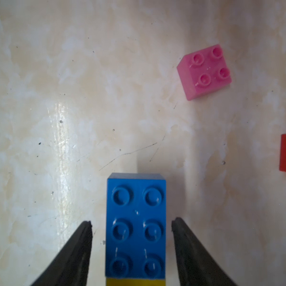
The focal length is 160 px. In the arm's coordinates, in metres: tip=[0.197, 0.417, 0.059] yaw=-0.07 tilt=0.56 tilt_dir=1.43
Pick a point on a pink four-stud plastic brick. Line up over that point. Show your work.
Pink four-stud plastic brick: pixel (204, 71)
Going straight down, the gripper lands at: (134, 230)
Offset right in the image: about 0.057 m
Offset up in the image: about 0.104 m
Image right, in the arm's axes = (cos(yaw), sin(yaw)) = (cos(-0.07), sin(-0.07)) = (0.998, -0.070)
Image up, in the arm's axes = (-sin(yaw), cos(yaw)) = (0.070, 0.998)
Move = offset right * image right + offset up * image up = 0.057 * (0.998, -0.070) + 0.104 * (0.070, 0.998) = (0.064, 0.100) m
Target = tip + move = (0.197, 0.417) + (0.064, 0.100) = (0.261, 0.517) m
Distance to move = sqrt(0.064^2 + 0.100^2) = 0.119 m
Lined up to begin with (within 0.02 m)? 0.119 >= 0.02, so no
